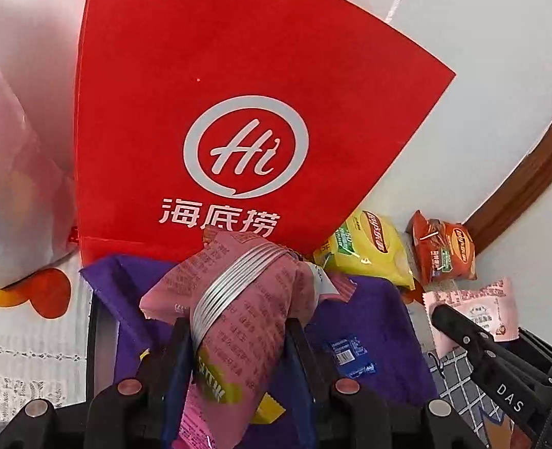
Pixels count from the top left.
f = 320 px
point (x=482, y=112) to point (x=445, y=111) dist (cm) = 7.8
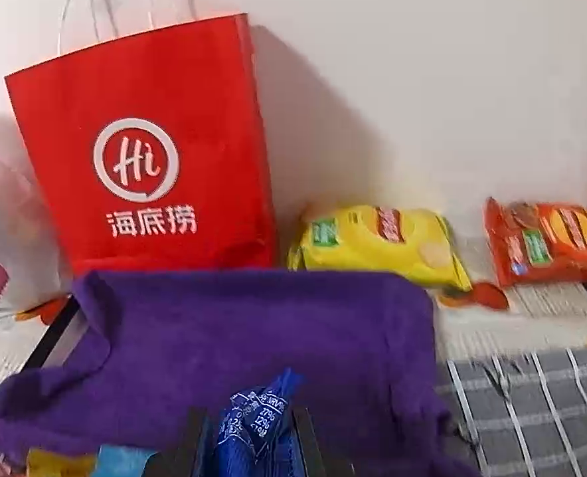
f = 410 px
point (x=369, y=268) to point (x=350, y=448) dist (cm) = 18.9
